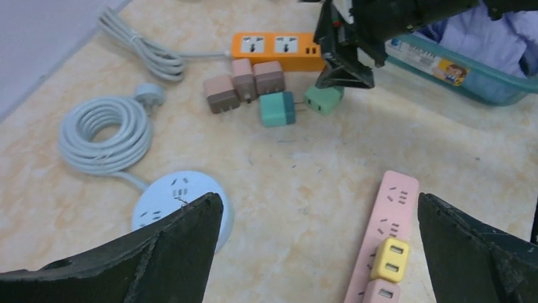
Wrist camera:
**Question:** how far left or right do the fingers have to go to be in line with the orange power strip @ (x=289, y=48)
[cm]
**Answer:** left 4.4cm

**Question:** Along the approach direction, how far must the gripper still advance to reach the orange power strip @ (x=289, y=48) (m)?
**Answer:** 0.360m

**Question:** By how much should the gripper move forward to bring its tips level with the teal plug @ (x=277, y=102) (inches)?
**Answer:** 10.6in

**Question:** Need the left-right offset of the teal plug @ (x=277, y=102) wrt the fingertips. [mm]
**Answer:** left 56mm

